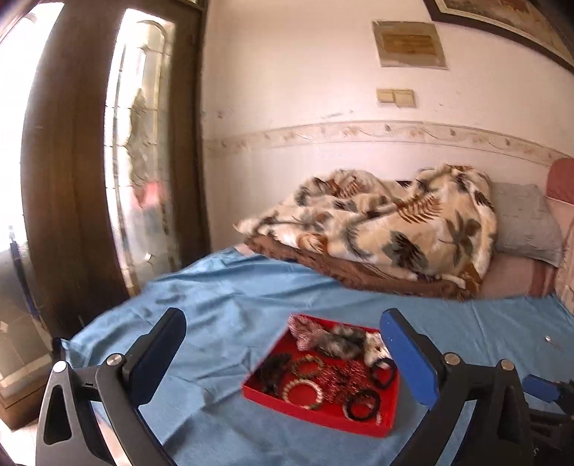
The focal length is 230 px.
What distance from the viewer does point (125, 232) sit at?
0.86 metres

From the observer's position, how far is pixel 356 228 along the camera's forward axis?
0.70 meters

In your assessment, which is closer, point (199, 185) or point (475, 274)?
point (475, 274)

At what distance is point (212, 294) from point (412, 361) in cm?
62.5

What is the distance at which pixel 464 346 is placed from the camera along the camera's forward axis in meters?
0.35

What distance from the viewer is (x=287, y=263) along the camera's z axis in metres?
0.77

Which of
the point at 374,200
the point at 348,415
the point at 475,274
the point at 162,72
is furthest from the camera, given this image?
the point at 162,72

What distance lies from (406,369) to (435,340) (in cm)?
47.3

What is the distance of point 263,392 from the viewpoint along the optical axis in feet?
0.94

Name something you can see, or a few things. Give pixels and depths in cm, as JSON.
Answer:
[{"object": "floral border strip", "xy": [379, 136], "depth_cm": 87.6}]

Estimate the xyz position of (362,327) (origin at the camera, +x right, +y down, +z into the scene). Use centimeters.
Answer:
(16.0, 19.9, 43.7)

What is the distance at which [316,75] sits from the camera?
3.020ft

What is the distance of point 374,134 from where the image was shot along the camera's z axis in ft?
2.90

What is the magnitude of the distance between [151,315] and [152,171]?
755 mm

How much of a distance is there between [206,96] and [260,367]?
144.4 cm

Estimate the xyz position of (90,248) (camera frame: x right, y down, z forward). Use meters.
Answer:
(-0.821, 0.053, 0.696)

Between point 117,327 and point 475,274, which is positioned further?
point 475,274

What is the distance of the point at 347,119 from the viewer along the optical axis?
0.92m
